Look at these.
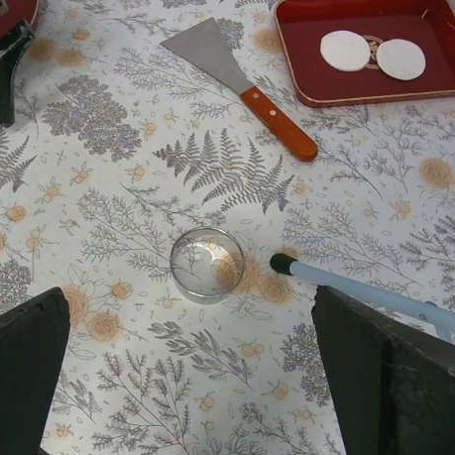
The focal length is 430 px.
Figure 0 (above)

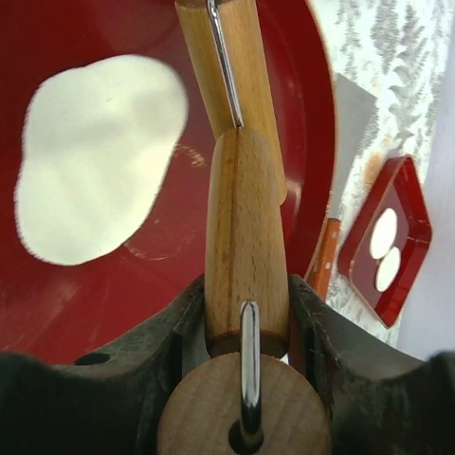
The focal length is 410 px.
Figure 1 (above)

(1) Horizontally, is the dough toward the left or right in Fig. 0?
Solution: right
